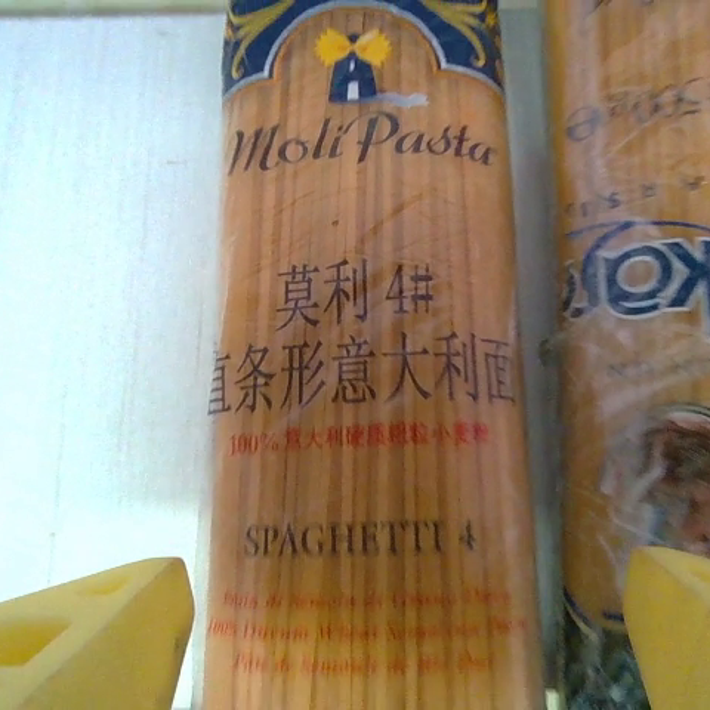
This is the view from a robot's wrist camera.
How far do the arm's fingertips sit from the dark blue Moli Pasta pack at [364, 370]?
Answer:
4.5 cm.
